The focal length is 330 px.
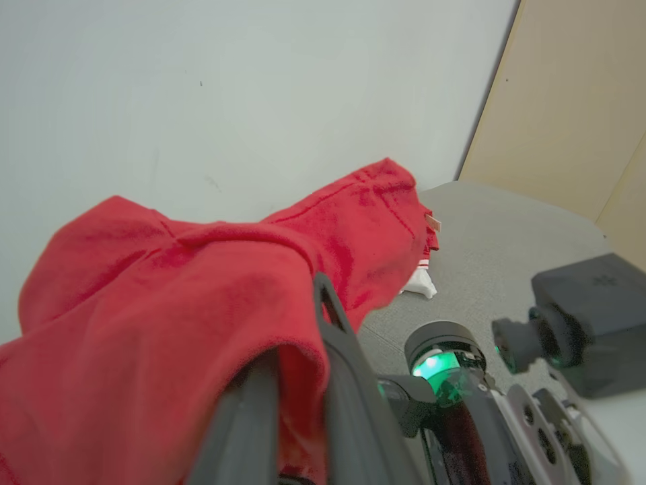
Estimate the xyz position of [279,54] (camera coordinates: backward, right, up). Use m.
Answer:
(-0.613, -0.080, 0.347)

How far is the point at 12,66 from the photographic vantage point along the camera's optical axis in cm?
32.9

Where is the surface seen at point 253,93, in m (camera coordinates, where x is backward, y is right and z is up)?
(-0.599, -0.127, 0.272)

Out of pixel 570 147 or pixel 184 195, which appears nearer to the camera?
pixel 184 195

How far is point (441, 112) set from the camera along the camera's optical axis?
1.258 m

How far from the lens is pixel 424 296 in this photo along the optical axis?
54.1 cm

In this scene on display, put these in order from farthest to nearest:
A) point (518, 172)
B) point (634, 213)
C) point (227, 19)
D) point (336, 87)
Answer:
1. point (518, 172)
2. point (634, 213)
3. point (336, 87)
4. point (227, 19)

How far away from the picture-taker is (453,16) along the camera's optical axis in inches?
41.32

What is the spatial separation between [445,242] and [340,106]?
1.309 ft

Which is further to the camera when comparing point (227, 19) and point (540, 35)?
point (540, 35)

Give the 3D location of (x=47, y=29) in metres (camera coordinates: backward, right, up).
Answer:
(-0.342, -0.313, 0.245)

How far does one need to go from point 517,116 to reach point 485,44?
31.8cm

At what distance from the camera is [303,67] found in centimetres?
66.8

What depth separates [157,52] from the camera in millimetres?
446

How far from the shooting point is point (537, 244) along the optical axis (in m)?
0.802

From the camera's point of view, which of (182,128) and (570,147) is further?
(570,147)

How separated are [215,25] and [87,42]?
19.4 centimetres

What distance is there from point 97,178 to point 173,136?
0.435ft

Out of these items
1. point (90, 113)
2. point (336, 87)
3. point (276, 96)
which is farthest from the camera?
point (336, 87)

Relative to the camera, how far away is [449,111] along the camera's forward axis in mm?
1307

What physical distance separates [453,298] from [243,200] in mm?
434

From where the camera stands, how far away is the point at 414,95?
1.056 m

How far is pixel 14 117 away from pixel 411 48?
0.925m
